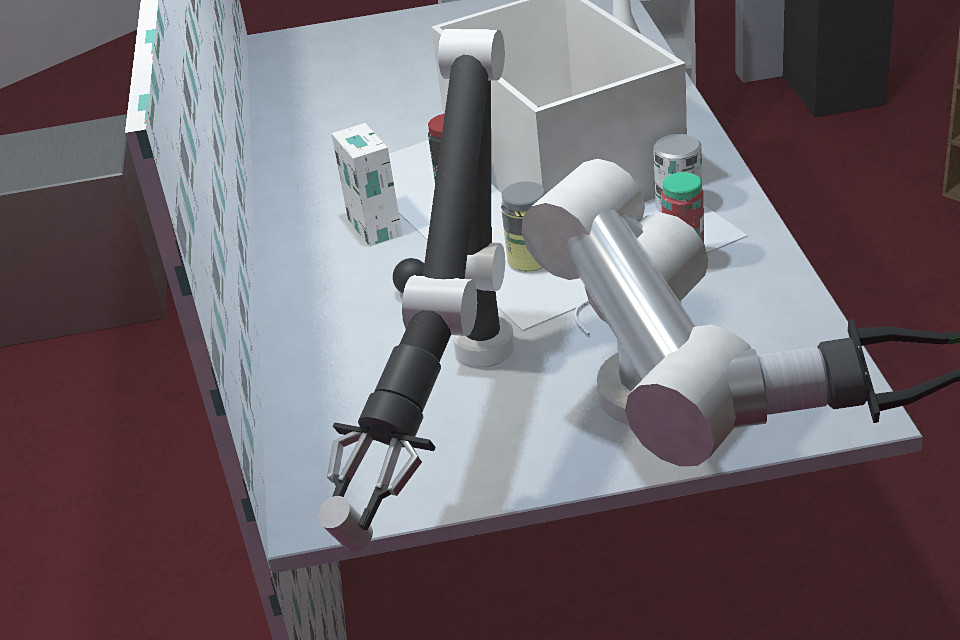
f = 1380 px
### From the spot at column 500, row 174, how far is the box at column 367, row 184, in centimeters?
24 centimeters

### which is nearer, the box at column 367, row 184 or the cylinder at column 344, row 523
the cylinder

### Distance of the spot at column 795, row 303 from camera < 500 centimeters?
yep

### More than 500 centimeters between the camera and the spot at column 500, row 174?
nope

